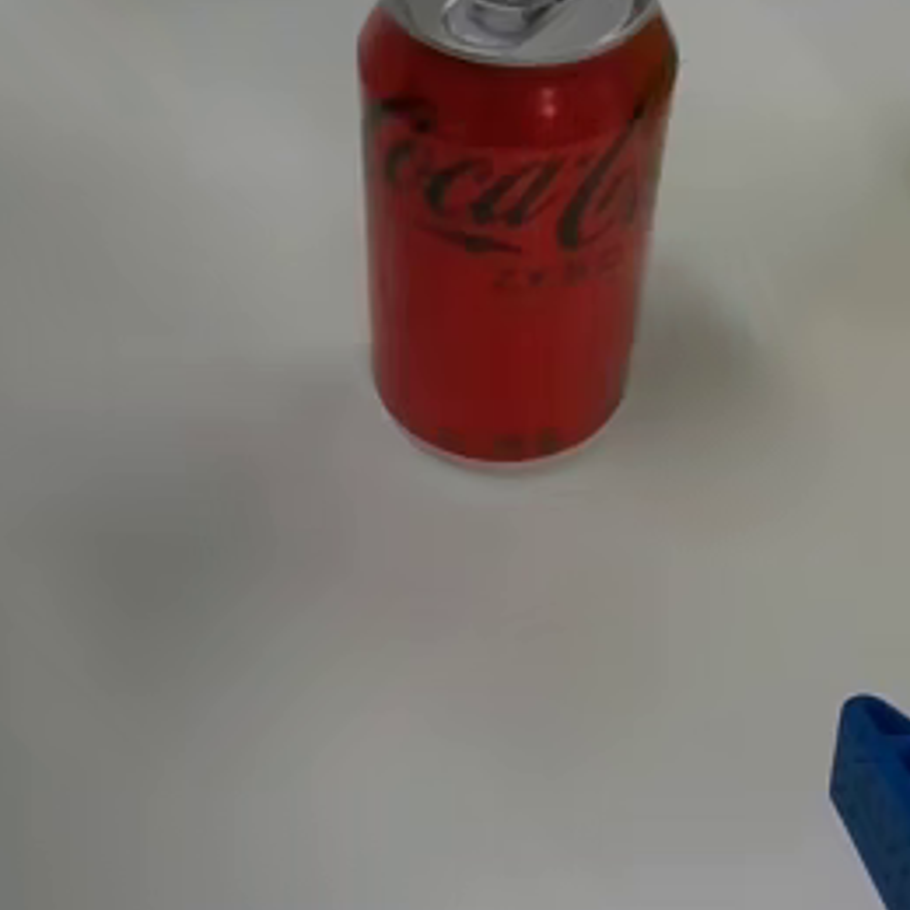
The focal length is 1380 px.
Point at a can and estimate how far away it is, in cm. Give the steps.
Location: (516, 187)
Edge pixels: (365, 185), (656, 185)
Size in pixels = 656 - 365 = 291 px
Real size ≈ 6.1 cm
Distance from the camera = focal length × real size / size in pixels = 1380 × 6.1 / 291 = 28.9 cm
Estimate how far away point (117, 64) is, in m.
0.469
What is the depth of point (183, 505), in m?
0.341
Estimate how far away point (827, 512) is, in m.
0.336
